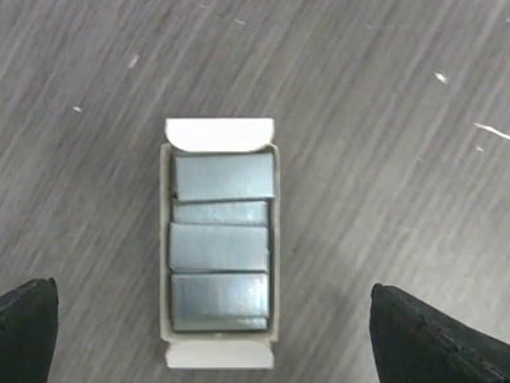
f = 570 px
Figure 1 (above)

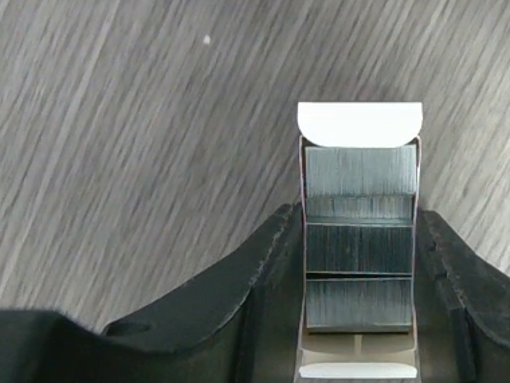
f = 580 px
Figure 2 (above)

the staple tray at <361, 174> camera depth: 13.4 centimeters
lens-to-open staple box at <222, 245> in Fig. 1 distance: 15.1 centimeters
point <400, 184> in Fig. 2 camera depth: 13.2 centimeters
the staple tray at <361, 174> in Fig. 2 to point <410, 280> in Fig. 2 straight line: 2.8 centimeters
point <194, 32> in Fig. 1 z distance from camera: 16.5 centimeters
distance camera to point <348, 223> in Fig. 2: 13.7 centimeters
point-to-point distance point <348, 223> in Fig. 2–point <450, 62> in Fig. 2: 4.7 centimeters
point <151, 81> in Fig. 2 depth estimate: 15.2 centimeters
